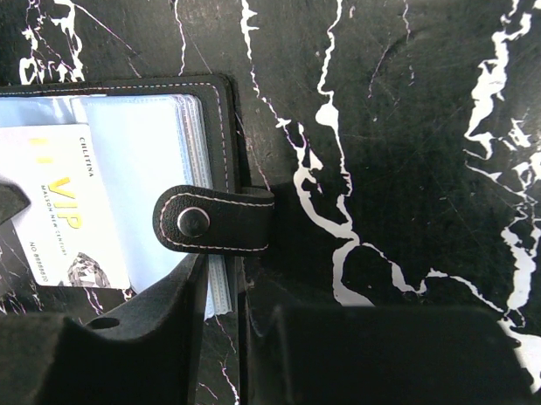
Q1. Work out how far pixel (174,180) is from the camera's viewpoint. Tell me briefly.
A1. The scene depth at pixel (174,180) is 13.7 cm.

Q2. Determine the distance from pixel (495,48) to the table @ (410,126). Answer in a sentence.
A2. The estimated distance from the table @ (410,126) to pixel (495,48) is 2.5 cm.

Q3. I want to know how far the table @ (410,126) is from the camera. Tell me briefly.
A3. The depth of the table @ (410,126) is 10.6 cm.

